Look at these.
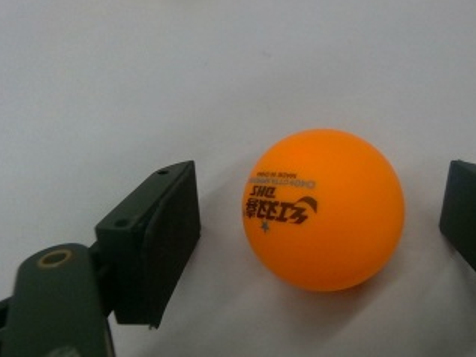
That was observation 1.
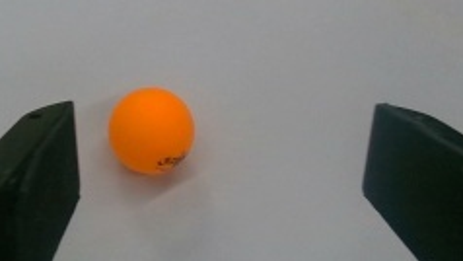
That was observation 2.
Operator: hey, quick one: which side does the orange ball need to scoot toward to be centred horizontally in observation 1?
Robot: left
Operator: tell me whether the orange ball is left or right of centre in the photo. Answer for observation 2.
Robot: left
